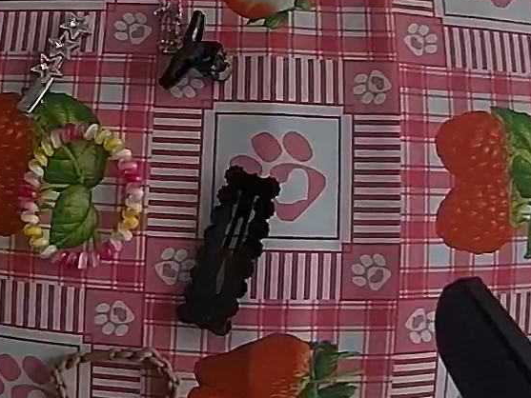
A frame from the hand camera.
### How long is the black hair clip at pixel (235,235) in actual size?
approx. 7.8 centimetres

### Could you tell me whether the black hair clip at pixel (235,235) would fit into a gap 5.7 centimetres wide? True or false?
true

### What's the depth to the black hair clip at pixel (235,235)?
approx. 27.7 centimetres

